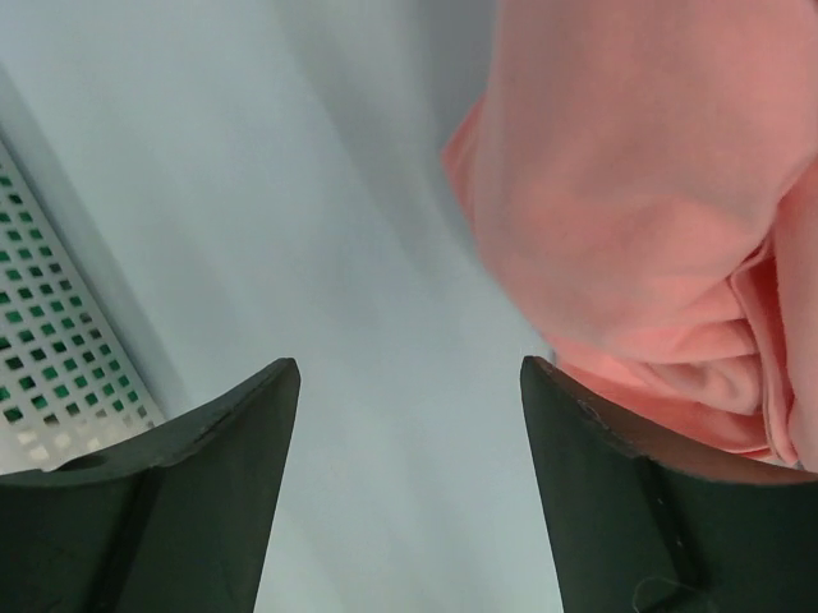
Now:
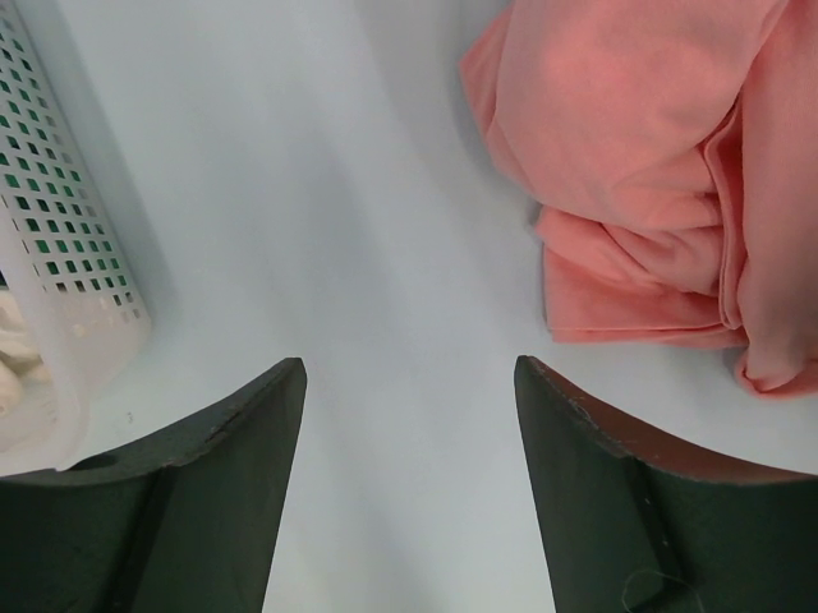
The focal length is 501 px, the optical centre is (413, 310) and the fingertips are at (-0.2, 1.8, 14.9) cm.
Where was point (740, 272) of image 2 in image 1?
[788, 410]
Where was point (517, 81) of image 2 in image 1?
[489, 214]
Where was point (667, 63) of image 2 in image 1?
[659, 220]
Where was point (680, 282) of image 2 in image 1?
[716, 406]
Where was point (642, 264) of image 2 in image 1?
[669, 383]
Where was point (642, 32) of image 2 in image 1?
[622, 190]
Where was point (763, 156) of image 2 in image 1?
[805, 295]
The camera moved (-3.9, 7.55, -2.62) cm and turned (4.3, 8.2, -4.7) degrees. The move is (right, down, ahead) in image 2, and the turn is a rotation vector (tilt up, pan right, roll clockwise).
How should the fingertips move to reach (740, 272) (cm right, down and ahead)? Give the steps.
Match in image 1: (788, 410)
Lens distortion: small
With the camera's turn undone = (788, 410) rotated by (-4.3, -8.2, 4.7) degrees = (682, 465)
Shift in y = 465 − 272 = 193 px
Pixels from centre = 465 − 310 = 155 px
Depth = (focal length × move down − pixels from centre × move ahead) ÷ shift = (501 × 7.55 − 155 × (-2.62)) ÷ 193 = (3782.55 − (-406.1)) ÷ 193 = 4188.65 ÷ 193 = 21.7 cm
Right of the camera = (x − centre x) × depth ÷ focal length = (740 − 413) × 21.7 ÷ 501 = 14.2 cm
Down from the camera = (y − centre y) × depth ÷ focal length = (272 − 310) × 21.7 ÷ 501 = -1.6 cm
From the fingertips = (right, down, depth) − fingertips = (14.2, -1.6, 21.7) − (-0.2, 1.8, 14.9) = (14.4, -3.4, 6.8) cm
Would the fingertips close on that exact spot? no
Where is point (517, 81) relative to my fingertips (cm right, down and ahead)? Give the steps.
Match in image 1: (489, 214)
Lens distortion: small
With the camera's turn undone = (489, 214) rotated by (-4.3, -8.2, 4.7) degrees = (422, 257)
Shift in y = 257 − 81 = 176 px
Pixels from centre = 257 − 310 = -53 px
Depth = (focal length × move down − pixels from centre × move ahead) ÷ shift = (501 × 7.55 − (-53) × (-2.62)) ÷ 176 = (3782.55 − 138.86) ÷ 176 = 3643.69 ÷ 176 = 20.7 cm
Right of the camera = (x − centre x) × depth ÷ focal length = (517 − 413) × 20.7 ÷ 501 = 4.3 cm
Down from the camera = (y − centre y) × depth ÷ focal length = (81 − 310) × 20.7 ÷ 501 = -9.5 cm
From the fingertips = (right, down, depth) − fingertips = (4.3, -9.5, 20.7) − (-0.2, 1.8, 14.9) = (4.5, -11.3, 5.8) cm
Would the fingertips close on that exact spot? no
